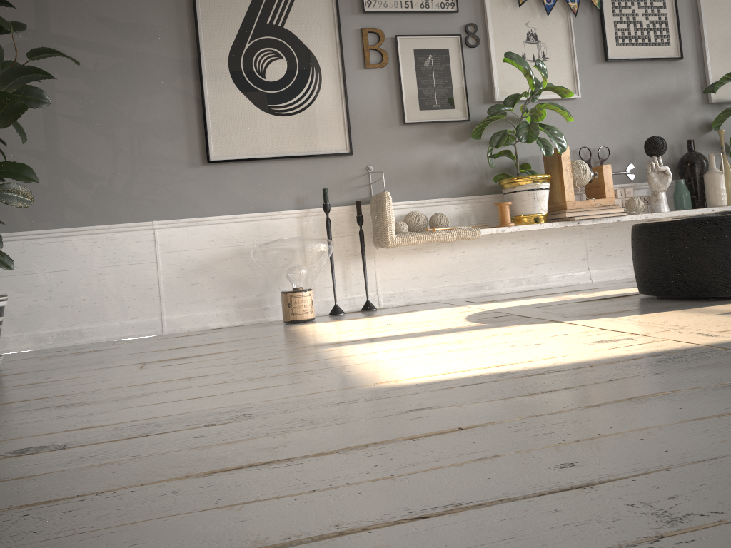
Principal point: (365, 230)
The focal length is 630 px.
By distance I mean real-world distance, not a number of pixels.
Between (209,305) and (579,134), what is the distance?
2484 millimetres

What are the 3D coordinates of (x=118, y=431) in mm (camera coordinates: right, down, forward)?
(-532, 431, 1357)

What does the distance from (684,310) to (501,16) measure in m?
2.27

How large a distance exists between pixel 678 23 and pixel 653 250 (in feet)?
7.37

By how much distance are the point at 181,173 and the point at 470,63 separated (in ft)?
5.99

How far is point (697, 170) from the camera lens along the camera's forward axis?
3977 millimetres

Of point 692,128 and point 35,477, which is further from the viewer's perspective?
point 692,128

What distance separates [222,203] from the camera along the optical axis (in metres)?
3.45

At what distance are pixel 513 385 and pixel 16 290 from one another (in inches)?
108

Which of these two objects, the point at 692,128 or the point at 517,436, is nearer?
the point at 517,436

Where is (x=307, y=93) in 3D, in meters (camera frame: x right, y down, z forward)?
(-0.33, -0.77, 3.57)

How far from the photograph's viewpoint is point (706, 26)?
4242 mm

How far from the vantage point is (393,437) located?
1.11 m

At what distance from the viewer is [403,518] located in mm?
780

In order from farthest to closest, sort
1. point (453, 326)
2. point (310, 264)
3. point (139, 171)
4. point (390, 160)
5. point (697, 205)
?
1. point (697, 205)
2. point (390, 160)
3. point (139, 171)
4. point (310, 264)
5. point (453, 326)

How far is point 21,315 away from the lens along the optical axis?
3180mm

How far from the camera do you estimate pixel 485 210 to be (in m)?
3.81

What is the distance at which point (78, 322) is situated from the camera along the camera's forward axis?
324cm

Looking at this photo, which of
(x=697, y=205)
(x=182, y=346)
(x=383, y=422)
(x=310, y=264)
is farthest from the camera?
(x=697, y=205)

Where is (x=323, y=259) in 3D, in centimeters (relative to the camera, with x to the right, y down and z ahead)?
(-21, 14, 318)

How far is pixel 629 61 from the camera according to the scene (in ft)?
13.4

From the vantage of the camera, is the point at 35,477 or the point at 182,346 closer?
the point at 35,477

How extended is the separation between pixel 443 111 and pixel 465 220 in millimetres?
660
